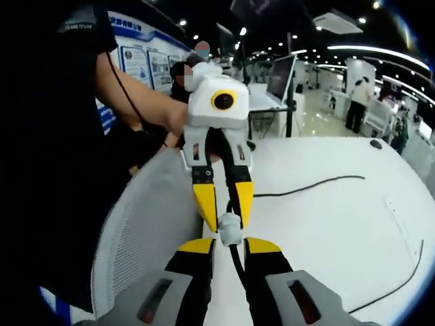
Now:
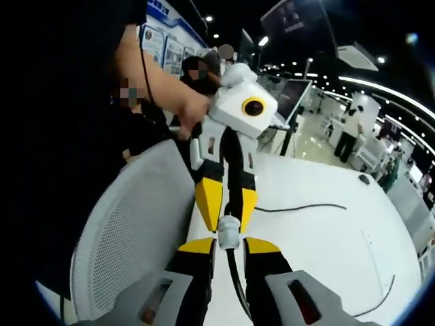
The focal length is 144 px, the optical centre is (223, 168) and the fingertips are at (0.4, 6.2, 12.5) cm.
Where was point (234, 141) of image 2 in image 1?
[221, 138]
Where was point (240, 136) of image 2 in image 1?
[225, 132]
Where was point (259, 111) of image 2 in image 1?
[230, 102]
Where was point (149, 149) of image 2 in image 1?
[149, 161]
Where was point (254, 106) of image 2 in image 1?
[224, 100]
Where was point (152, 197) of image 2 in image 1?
[162, 203]
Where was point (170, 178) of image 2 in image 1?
[176, 181]
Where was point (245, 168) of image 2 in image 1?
[235, 162]
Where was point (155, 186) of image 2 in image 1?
[163, 193]
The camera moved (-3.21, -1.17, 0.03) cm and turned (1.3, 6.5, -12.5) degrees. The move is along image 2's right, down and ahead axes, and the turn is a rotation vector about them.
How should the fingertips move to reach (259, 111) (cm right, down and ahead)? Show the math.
Match in image 1: (230, 102)
Lens distortion: small
With the camera's turn undone = (230, 102) rotated by (-1.3, -6.5, 12.5) degrees = (227, 107)
Disparity in x = 227 - 259 = -32 px
Pixels from centre = 227 - 223 = 4 px
Depth = (focal length * move right - pixels from centre * move ahead) / disparity = (144 * (-3.21) - 4 * 0.03) / (-32) = (-462.24 - 0.12) / (-32) = -462.36 / (-32) = 14.4 cm
Right of the camera ~ 3.9 cm
Down from the camera ~ -6.3 cm
From the fingertips = (right, down, depth) - fingertips = (3.9, -6.3, 14.4) - (0.4, 6.2, 12.5) = (3.5, -12.5, 1.9) cm
Between the fingers? no
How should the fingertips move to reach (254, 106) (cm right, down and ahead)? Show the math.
Match in image 1: (224, 100)
Lens distortion: small
With the camera's turn undone = (224, 100) rotated by (-1.3, -6.5, 12.5) degrees = (222, 104)
Disparity in x = 222 - 254 = -32 px
Pixels from centre = 222 - 223 = -1 px
Depth = (focal length * move right - pixels from centre * move ahead) / disparity = (144 * (-3.21) - (-1) * 0.03) / (-32) = (-462.24 - (-0.03)) / (-32) = -462.21 / (-32) = 14.4 cm
Right of the camera ~ 3.3 cm
Down from the camera ~ -6.7 cm
From the fingertips = (right, down, depth) - fingertips = (3.3, -6.7, 14.4) - (0.4, 6.2, 12.5) = (2.9, -12.9, 1.9) cm
Between the fingers? no
